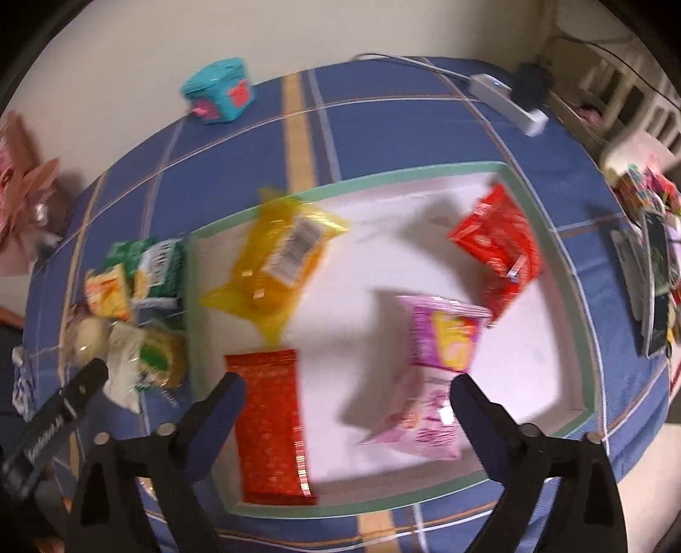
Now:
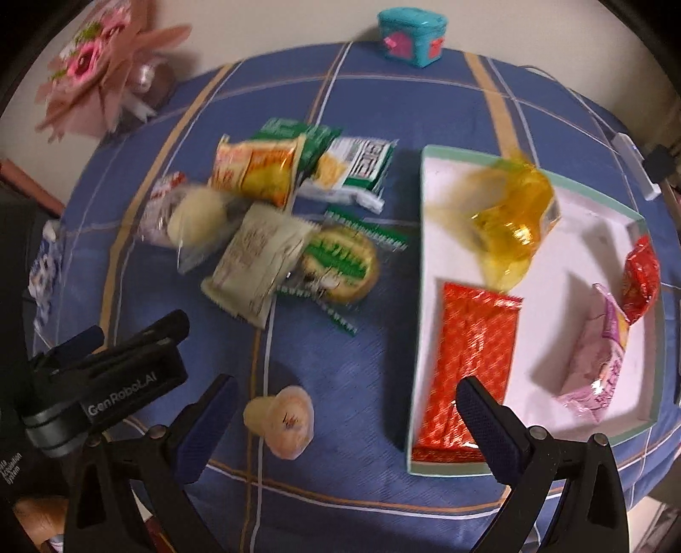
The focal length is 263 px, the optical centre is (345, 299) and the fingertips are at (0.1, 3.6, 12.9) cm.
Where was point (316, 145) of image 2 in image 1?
[135, 261]
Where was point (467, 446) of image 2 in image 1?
[291, 492]
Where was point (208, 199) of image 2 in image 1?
[90, 325]
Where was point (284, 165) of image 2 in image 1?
[116, 290]
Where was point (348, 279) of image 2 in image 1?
[160, 372]
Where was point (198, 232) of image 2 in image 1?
[91, 351]
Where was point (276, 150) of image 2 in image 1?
[110, 279]
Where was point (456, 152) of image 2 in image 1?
[221, 223]
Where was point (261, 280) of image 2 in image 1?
[124, 383]
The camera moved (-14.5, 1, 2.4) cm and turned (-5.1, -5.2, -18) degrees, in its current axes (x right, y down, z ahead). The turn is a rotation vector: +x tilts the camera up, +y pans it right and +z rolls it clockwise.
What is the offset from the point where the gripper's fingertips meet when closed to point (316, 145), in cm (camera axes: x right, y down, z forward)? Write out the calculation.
Match in image 1: (135, 261)
Lens distortion: too large to triangulate
Depth ≈ 18.9 cm
Right of the camera ≈ -2.3 cm
Down from the camera ≈ -12.7 cm
Offset = (right, down, depth) - fingertips = (-2.3, -12.7, 18.9) - (0.1, 3.6, 12.9) = (-2.4, -16.3, 6.0) cm
Would the fingertips close on that exact spot? no
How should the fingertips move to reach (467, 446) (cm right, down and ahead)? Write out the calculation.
Match in image 1: (291, 492)
Lens distortion: too large to triangulate
Depth ≈ 13.6 cm
Right of the camera ≈ 7.8 cm
Down from the camera ≈ 9.4 cm
Offset = (right, down, depth) - fingertips = (7.8, 9.4, 13.6) - (0.1, 3.6, 12.9) = (7.7, 5.8, 0.7) cm
Would the fingertips close on that exact spot? no
